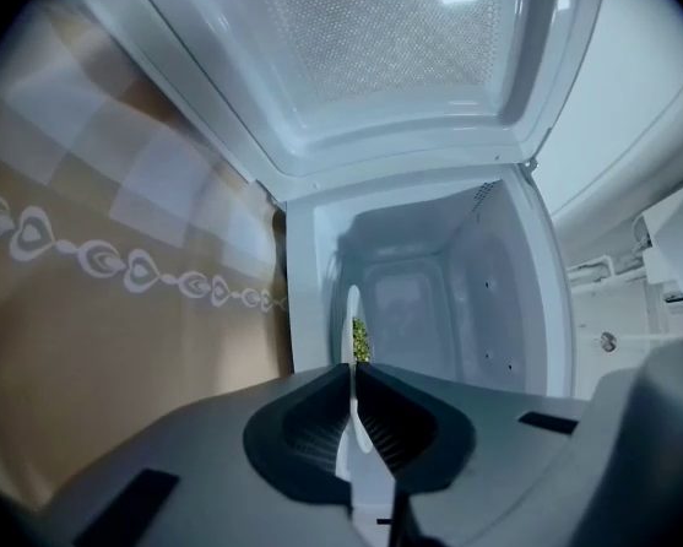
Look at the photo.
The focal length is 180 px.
pixel (221, 247) distance from viewpoint:
112 mm.
depth to pixel (287, 226):
164 mm.
depth reading for pixel (278, 253):
175 mm.
distance camera to pixel (307, 168):
127 mm.
measured depth of pixel (484, 279):
210 mm.
farther from lens, pixel (278, 206) or pixel (196, 157):
Pixel (278, 206).
